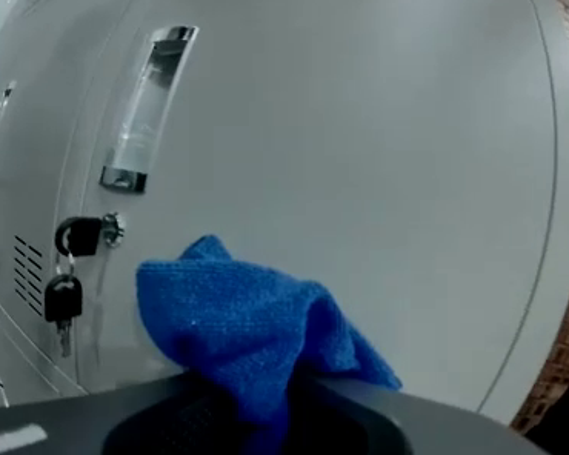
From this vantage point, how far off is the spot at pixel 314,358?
about 3.2 inches

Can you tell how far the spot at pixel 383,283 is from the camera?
about 3.6 inches

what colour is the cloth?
the cloth is blue.

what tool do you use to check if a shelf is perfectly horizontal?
a spirit level

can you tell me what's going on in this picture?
a gripper is holding a cloth up against a metal locker or cabinet door that has a handle and keys hanging from its lock.

